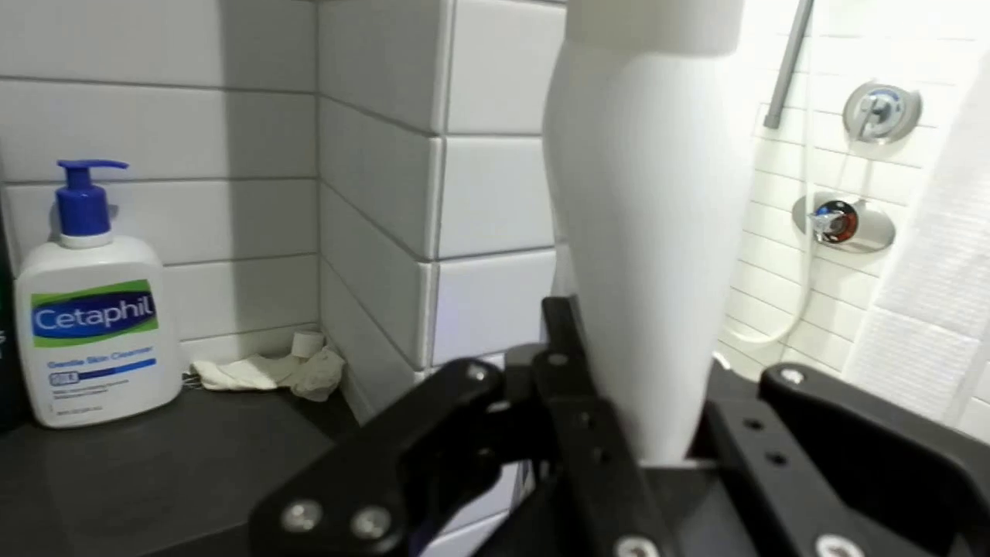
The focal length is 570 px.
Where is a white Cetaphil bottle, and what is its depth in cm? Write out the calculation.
Position in the image: (94, 319)
Opposite edges: (63, 161), (112, 419)
Size in pixels = √((112 - 63)² + (419 - 161)²) = 263 px
True size ≈ 20.2 cm
Depth = focal length × true size / size in pixels = 570 × 20.2 / 263 = 43.8 cm
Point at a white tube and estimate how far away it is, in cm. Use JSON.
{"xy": [647, 122], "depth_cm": 10.1}
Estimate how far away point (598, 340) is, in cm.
11.8
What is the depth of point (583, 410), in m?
0.101
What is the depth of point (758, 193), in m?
1.357
